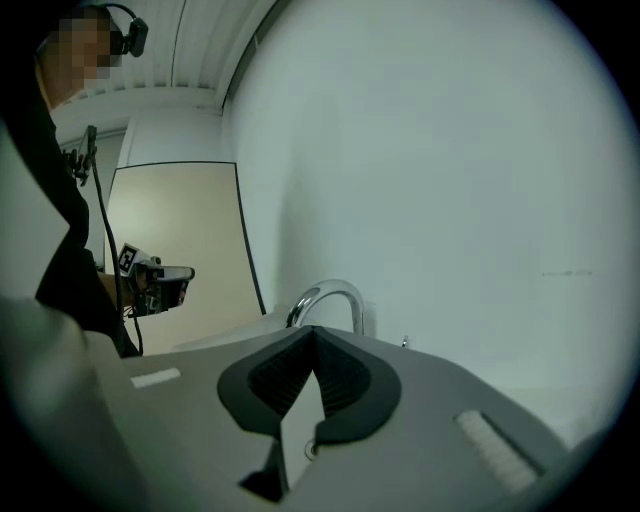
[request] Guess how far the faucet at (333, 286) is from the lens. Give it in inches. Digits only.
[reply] 9.0
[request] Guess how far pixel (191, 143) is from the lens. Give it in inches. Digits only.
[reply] 39.8
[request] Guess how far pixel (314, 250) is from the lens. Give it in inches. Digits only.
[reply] 18.4
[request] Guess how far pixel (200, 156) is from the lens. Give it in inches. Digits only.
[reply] 42.4
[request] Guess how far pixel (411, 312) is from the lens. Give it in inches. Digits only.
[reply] 10.3
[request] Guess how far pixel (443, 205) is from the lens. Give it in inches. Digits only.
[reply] 7.8
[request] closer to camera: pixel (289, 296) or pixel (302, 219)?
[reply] pixel (302, 219)
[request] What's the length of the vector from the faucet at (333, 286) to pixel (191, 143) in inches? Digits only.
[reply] 71.8
